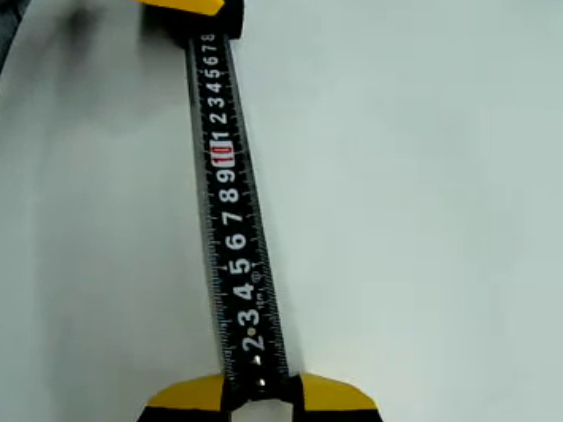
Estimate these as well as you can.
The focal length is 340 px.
A gripper closing on the black tape measure needs an opening of about 22 mm.
